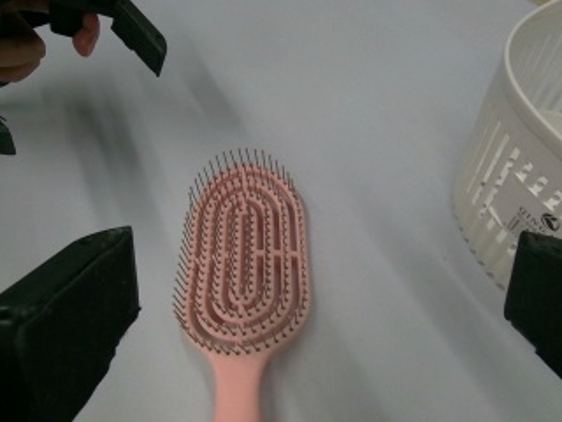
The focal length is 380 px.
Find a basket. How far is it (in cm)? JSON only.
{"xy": [555, 178], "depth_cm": 14.1}
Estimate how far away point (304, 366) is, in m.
0.194
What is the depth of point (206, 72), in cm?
33.8
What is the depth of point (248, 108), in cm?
30.7
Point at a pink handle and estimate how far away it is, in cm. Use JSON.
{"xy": [239, 370], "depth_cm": 17.6}
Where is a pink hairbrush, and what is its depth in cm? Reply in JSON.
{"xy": [243, 298], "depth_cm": 20.0}
